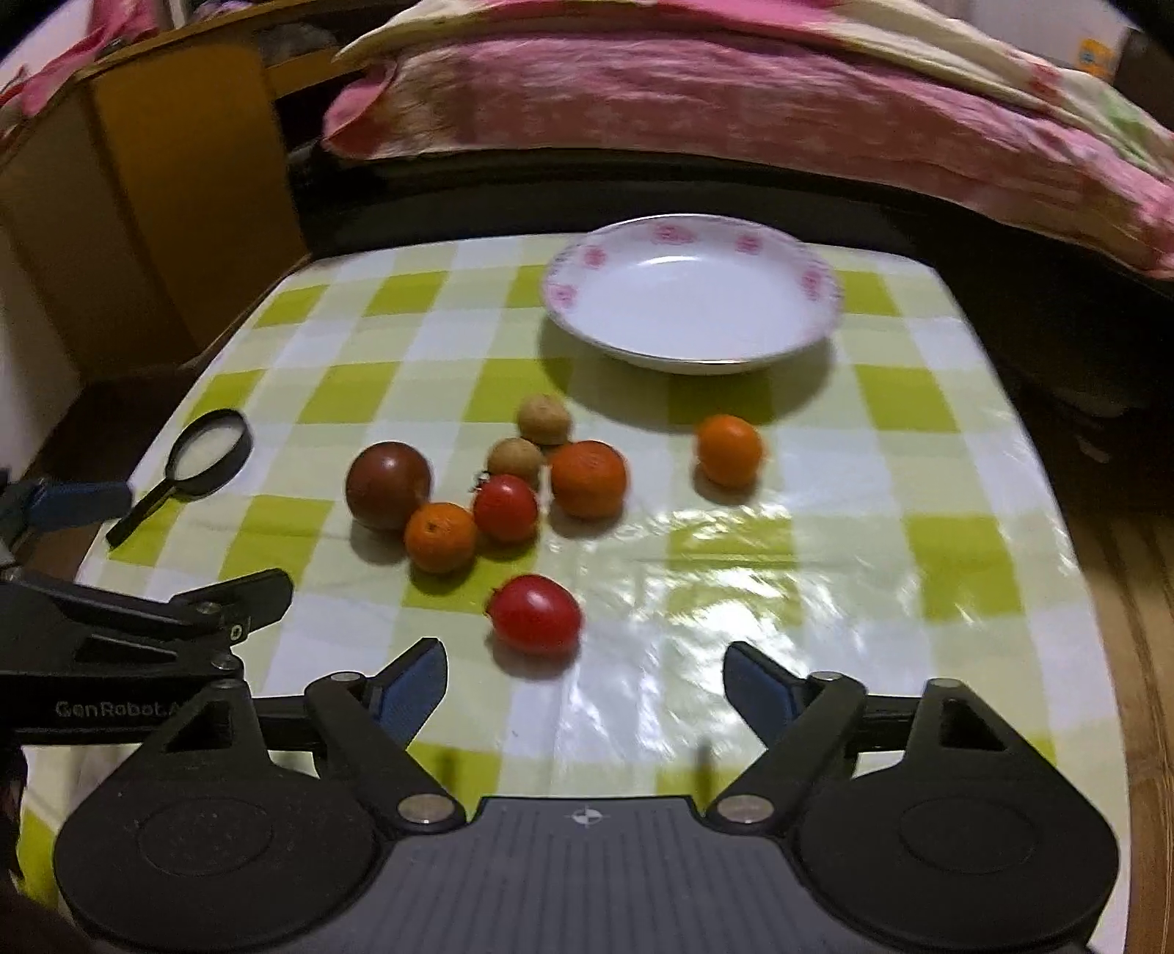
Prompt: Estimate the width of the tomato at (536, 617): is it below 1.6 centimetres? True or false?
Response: false

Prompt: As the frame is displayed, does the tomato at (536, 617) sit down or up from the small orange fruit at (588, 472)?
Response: down

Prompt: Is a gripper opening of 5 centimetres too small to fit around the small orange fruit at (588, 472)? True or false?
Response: false

